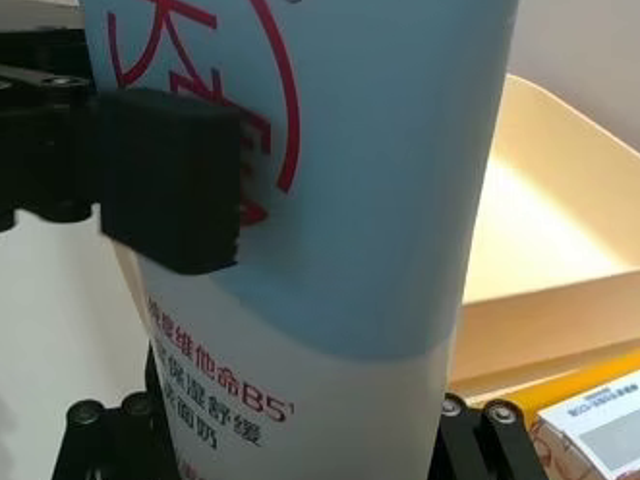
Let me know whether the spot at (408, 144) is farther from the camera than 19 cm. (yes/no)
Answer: no
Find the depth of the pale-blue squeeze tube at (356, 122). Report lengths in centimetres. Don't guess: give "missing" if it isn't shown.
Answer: approx. 8.1 cm
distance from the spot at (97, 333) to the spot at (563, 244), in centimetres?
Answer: approx. 34.4 cm
